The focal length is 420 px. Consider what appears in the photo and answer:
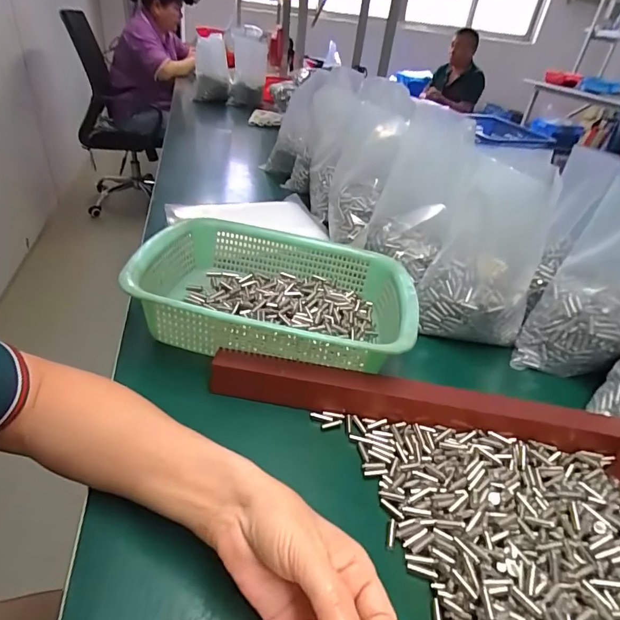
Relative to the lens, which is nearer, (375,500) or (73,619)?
(73,619)

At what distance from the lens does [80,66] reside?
5.665 feet

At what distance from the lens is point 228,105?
1.53 metres

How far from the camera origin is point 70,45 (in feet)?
5.48

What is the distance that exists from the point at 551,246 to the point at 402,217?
0.20 meters

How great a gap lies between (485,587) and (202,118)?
1548 mm

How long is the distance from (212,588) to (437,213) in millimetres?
494

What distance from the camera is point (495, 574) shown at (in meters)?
0.28

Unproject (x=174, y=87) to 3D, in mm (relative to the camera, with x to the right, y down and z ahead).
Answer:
(-628, -1029, 1928)

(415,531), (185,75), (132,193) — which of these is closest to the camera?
(415,531)

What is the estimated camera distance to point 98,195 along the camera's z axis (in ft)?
7.79

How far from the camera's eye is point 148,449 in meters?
0.29

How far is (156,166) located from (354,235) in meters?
1.97

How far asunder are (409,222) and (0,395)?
1.664 feet

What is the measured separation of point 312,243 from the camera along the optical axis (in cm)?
56.1

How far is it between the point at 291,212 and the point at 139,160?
1.85 meters

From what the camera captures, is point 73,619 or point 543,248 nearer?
point 73,619

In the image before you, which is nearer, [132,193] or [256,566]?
[256,566]

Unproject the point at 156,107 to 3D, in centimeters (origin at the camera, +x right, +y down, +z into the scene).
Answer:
(-74.1, -97.7, 201.1)

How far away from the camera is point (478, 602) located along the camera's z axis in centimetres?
27.0

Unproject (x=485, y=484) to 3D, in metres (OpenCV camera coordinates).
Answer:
(0.144, 0.143, 0.349)

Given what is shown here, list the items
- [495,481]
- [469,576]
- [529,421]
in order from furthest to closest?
1. [529,421]
2. [495,481]
3. [469,576]

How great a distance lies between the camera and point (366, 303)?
0.56m
